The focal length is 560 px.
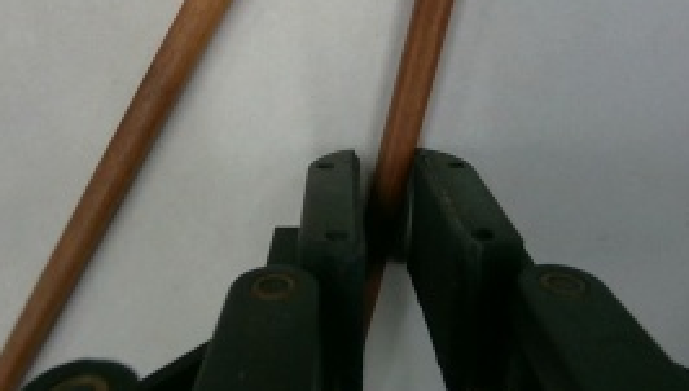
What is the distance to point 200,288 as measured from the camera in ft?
0.374

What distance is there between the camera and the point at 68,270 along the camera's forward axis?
0.373 ft

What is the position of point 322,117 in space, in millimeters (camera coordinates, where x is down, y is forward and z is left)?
(-15, 107, 4)

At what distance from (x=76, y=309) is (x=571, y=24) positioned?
0.112m

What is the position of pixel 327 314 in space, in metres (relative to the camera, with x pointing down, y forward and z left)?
(0.015, 0.073, 0.002)

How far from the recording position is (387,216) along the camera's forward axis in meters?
0.096

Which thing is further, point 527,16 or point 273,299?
point 527,16

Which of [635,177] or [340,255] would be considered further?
[635,177]

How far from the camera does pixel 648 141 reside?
0.104 meters

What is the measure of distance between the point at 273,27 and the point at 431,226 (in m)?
0.049

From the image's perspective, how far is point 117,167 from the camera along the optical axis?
11.0 centimetres

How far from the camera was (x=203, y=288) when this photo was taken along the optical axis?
0.114m

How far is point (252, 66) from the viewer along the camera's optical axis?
0.106m

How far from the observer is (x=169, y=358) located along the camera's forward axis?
4.61 inches

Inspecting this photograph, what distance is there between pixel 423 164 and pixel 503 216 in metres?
0.022

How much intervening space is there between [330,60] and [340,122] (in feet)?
0.039

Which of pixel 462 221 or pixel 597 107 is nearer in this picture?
pixel 462 221

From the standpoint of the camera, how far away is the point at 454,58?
10.3cm

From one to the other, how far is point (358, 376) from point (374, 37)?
2.38 inches

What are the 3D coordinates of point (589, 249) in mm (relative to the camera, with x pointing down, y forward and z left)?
(10, 109, -47)

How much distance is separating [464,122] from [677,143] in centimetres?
4.0
